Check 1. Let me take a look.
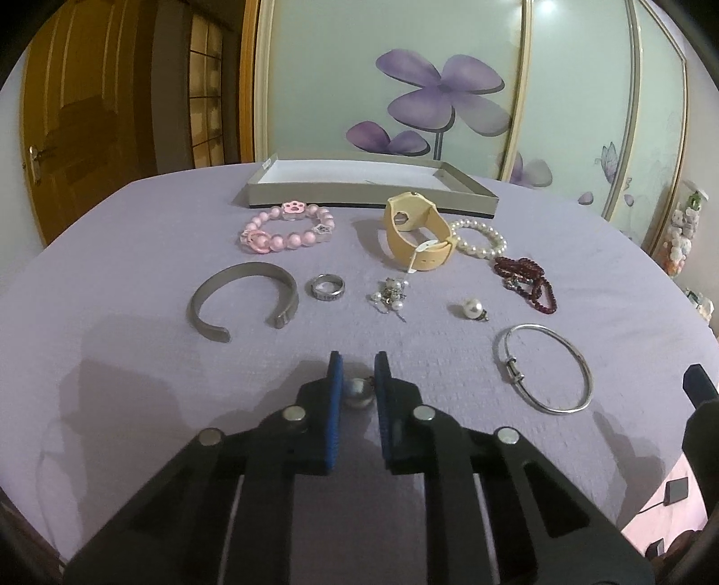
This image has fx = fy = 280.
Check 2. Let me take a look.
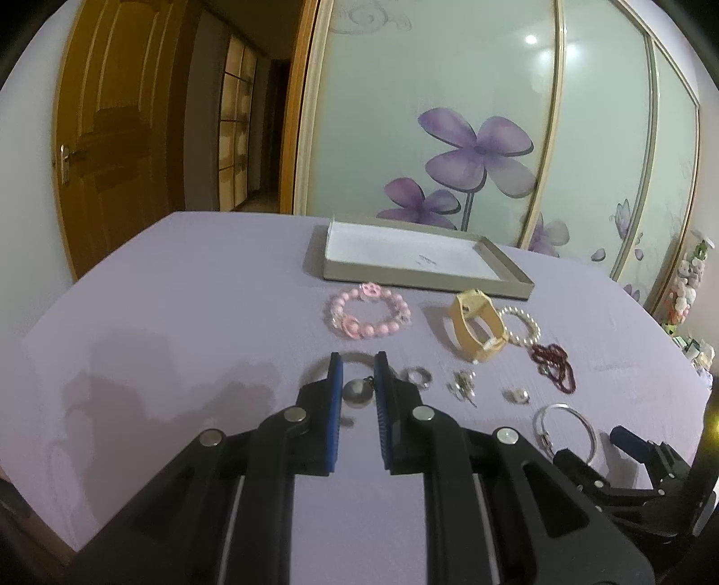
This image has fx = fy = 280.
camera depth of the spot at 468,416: 0.182m
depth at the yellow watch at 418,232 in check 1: 0.252m
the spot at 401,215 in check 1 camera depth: 0.238m
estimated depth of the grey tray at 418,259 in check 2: 0.409m
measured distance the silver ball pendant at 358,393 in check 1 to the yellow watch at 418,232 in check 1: 0.180m
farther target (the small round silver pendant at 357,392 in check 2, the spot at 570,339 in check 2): the spot at 570,339 in check 2
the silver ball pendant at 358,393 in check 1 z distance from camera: 0.114m
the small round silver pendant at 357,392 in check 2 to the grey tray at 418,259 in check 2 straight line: 0.321m
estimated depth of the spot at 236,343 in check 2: 0.218m
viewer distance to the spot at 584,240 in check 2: 0.939m
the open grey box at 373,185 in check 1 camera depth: 0.270m
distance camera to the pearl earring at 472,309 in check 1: 0.162m
